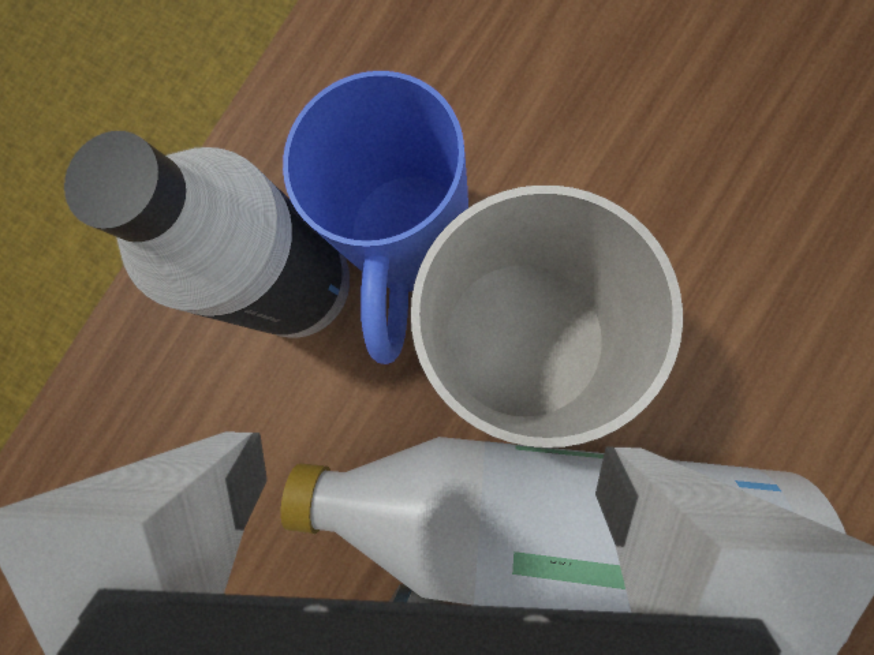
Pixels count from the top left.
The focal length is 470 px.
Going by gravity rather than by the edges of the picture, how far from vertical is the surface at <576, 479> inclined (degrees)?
42
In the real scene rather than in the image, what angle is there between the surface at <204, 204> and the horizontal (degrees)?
55
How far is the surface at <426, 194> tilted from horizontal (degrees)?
0
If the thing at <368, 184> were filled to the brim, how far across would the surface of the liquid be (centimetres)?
7
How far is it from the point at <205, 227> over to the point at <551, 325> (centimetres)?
17
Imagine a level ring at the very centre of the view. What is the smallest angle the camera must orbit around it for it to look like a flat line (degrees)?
80
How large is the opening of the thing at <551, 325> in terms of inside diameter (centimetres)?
8
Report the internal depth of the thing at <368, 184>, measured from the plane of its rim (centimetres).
9
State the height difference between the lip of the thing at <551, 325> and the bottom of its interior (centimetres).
9
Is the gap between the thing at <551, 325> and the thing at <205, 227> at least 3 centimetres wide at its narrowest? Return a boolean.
true
